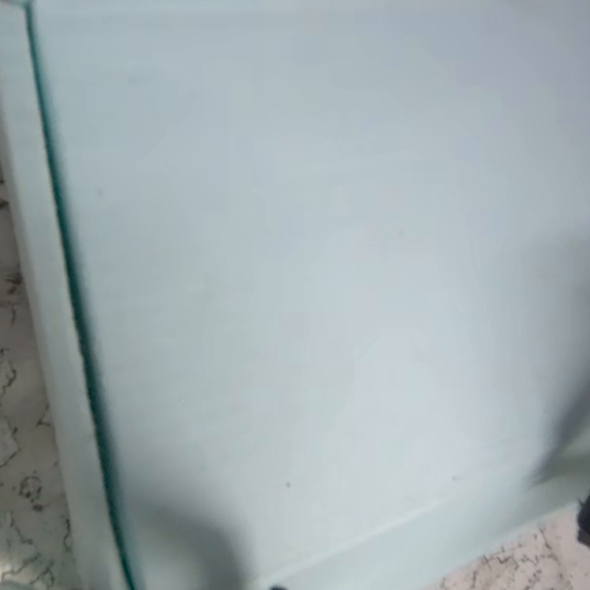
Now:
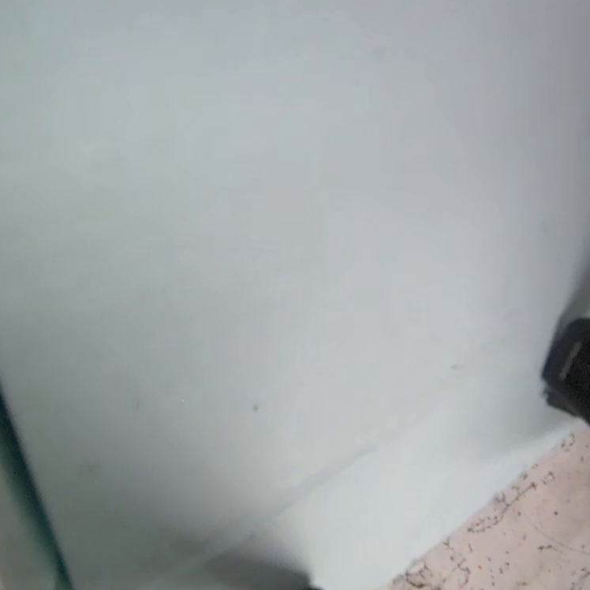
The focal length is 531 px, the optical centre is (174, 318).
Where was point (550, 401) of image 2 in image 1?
moved
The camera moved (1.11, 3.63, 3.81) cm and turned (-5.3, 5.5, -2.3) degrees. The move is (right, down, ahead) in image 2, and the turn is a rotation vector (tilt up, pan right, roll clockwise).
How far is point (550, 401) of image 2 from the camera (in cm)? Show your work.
In image 1: it moved, so can't triangulate
Depth by eye ~ 11.6 cm
